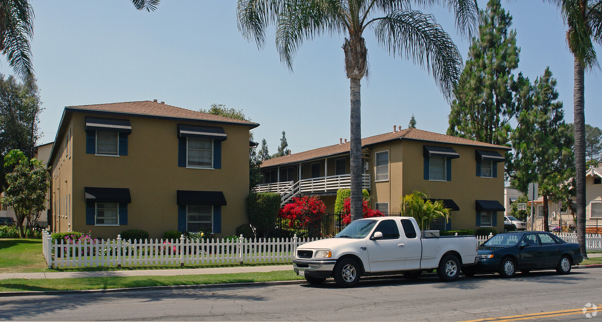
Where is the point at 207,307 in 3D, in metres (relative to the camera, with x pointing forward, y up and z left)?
(9.50, -2.80, 1.80)

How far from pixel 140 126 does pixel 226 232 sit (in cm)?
613

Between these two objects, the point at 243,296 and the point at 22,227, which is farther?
the point at 22,227

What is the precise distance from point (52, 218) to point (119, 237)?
19966 millimetres

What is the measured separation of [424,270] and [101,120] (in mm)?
14590

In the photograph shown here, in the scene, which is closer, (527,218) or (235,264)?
(235,264)

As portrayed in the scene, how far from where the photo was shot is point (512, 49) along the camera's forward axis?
39531 millimetres

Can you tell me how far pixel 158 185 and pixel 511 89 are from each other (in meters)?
29.8

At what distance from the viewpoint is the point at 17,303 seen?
1005 centimetres

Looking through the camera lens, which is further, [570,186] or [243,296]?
[570,186]

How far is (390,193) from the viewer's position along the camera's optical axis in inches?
1094

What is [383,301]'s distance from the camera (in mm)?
10055

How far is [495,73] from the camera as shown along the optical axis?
3997 cm

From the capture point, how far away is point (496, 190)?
30375 millimetres

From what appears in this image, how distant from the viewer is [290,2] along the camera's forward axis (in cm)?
1661

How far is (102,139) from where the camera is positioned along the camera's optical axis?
21.2 m

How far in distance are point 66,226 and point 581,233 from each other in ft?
73.4

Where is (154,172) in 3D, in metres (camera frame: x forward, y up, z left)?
(21.92, -0.50, 6.49)

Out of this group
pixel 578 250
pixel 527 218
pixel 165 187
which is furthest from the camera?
pixel 527 218

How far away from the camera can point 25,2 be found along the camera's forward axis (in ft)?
47.5

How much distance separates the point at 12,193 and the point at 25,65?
819 inches

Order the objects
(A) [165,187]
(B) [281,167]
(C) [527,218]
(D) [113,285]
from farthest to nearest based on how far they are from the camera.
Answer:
1. (C) [527,218]
2. (B) [281,167]
3. (A) [165,187]
4. (D) [113,285]

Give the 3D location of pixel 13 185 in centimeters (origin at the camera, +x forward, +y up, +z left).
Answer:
(3272, -162, 1896)
